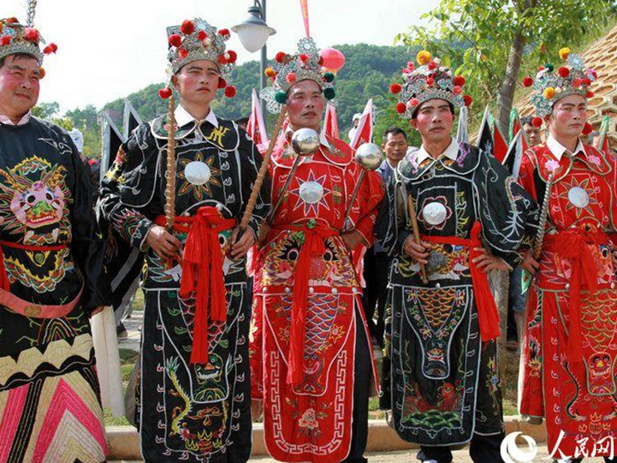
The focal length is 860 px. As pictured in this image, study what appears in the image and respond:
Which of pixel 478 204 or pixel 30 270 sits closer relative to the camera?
pixel 30 270

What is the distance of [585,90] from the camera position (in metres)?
5.20

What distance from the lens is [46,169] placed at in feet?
13.7

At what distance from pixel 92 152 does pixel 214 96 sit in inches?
1294

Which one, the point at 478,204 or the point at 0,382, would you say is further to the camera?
the point at 478,204

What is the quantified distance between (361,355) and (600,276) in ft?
4.77

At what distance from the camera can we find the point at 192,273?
14.1ft

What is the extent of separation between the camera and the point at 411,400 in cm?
496

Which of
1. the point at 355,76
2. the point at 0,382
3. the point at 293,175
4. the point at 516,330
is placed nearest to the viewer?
the point at 0,382

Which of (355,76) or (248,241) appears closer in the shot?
(248,241)

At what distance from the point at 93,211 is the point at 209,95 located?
33.9 inches

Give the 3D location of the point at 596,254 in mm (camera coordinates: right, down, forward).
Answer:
(1667, 134, 4975)

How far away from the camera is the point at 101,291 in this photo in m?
4.35

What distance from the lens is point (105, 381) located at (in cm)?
454

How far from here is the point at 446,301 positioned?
4.88 meters

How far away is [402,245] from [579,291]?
3.45 ft

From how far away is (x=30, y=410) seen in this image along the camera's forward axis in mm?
4059

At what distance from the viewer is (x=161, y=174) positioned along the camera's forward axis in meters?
4.46

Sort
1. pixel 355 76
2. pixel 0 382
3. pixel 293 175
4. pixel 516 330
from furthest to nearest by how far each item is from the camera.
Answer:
1. pixel 355 76
2. pixel 516 330
3. pixel 293 175
4. pixel 0 382

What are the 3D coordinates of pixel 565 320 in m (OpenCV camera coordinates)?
(1.49, 0.52, 4.99)

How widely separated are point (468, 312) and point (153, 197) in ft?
6.17

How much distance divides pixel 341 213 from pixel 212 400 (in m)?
1.29

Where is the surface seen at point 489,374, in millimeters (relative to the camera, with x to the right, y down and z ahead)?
(1042, 821, 4929)
